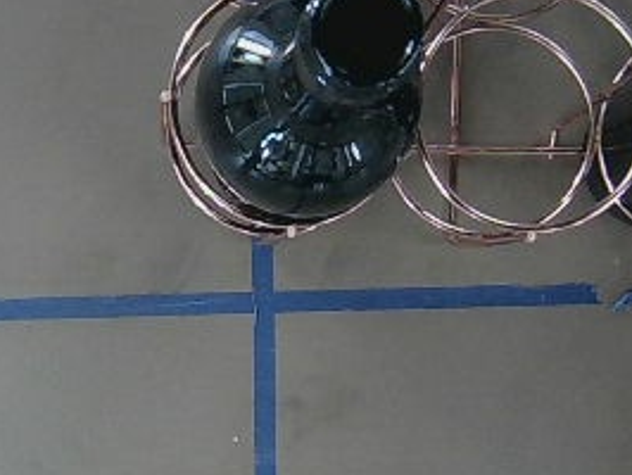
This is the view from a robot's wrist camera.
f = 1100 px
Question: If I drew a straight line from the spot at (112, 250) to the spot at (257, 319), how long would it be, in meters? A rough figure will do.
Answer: About 0.07 meters

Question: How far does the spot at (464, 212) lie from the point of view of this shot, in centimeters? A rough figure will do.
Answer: About 50 centimeters

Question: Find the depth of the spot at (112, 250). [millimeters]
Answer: About 497 millimeters

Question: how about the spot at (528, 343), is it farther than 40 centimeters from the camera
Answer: Yep

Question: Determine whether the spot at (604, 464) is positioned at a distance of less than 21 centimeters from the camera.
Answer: Nope

